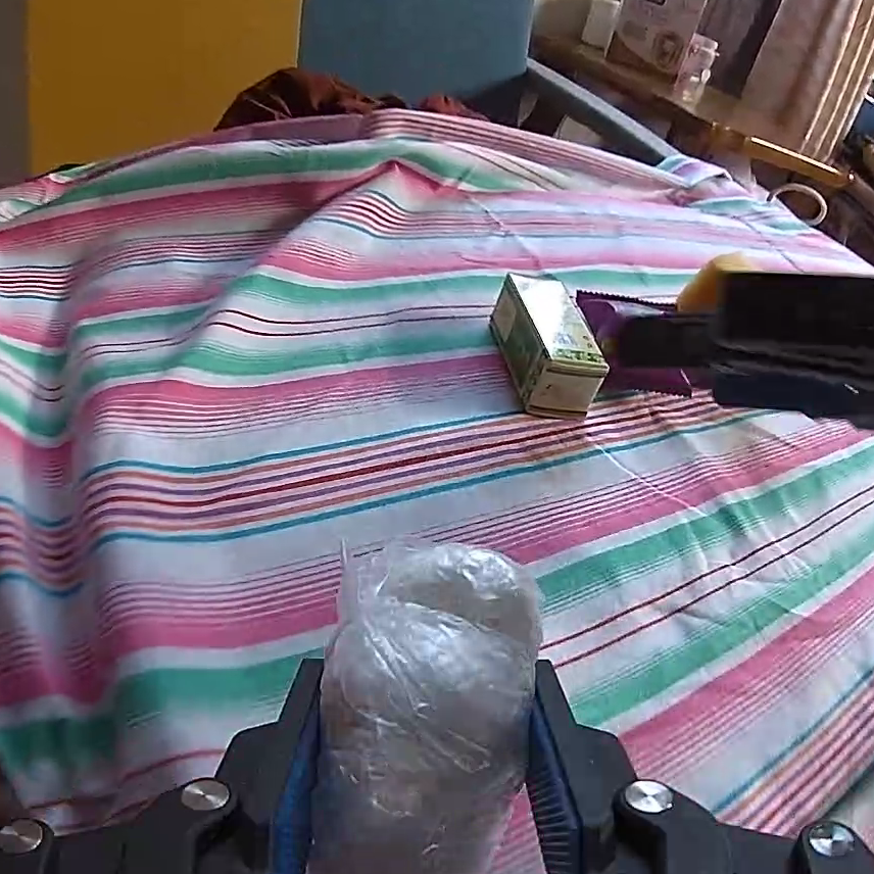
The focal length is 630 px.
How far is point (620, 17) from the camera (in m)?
0.92
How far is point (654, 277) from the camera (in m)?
0.41
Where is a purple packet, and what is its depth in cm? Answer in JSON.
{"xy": [649, 379], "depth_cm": 30.8}
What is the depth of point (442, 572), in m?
0.12
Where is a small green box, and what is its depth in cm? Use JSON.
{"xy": [548, 345], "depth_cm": 27.8}
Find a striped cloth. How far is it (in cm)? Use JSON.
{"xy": [194, 450], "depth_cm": 22.9}
